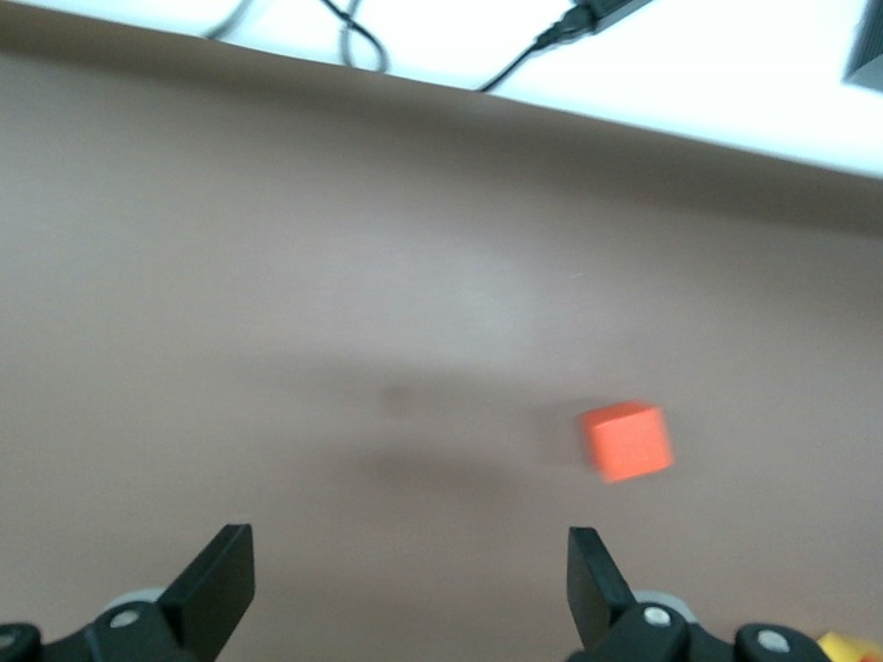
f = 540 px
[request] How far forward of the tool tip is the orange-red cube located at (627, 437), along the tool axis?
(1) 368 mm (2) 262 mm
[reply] (2)
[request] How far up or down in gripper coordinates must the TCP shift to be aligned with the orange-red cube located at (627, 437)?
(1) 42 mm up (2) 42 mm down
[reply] (2)
